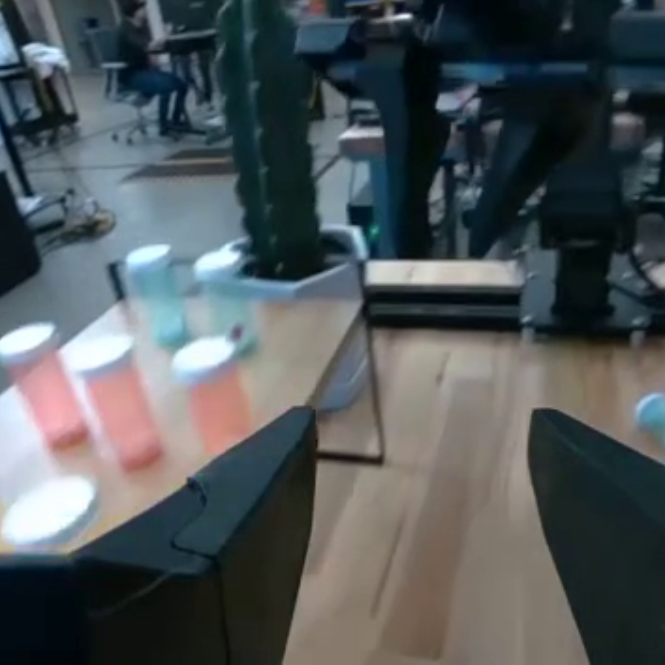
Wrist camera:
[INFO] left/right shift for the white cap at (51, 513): 4 inches to the left.
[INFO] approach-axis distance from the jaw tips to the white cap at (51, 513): 2 inches.
